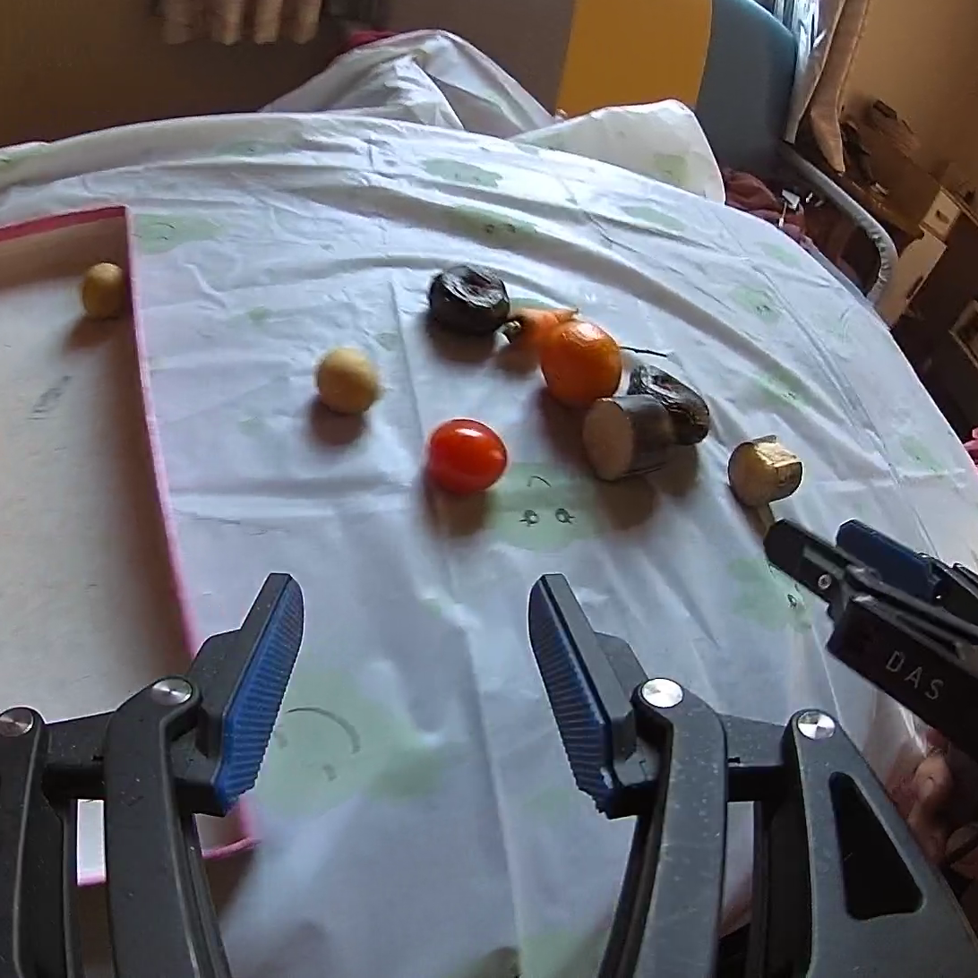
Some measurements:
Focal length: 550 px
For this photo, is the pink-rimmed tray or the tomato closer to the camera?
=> pink-rimmed tray
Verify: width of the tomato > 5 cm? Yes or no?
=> no
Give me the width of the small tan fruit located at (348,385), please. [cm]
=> 2.6
